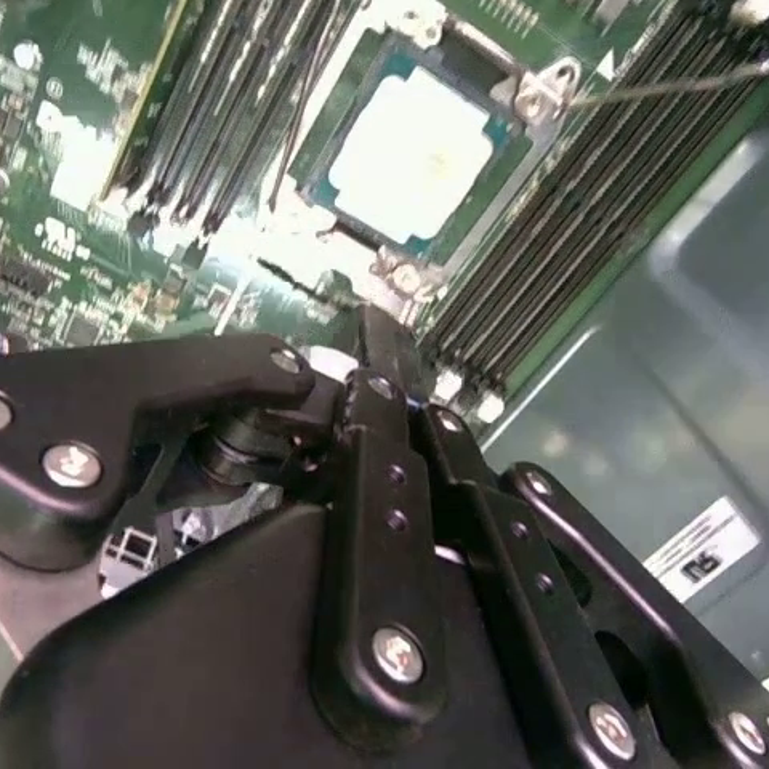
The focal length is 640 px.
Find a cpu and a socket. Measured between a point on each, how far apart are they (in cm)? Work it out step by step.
Cpu: at (430, 136), depth ~ 20.6 cm
Socket: at (539, 92), depth ~ 20.0 cm
Gap across the image ~ 3.6 cm
Depth gap = 20.6 - 20.0 = 0.6 cm
Distance = sqrt(gap across the image**2 + depth gap**2) = sqrt(3.6**2 + 0.6**2) = 3.6 cm
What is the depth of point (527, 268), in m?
0.23
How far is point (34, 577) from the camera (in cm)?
6.7
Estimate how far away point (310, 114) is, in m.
0.21
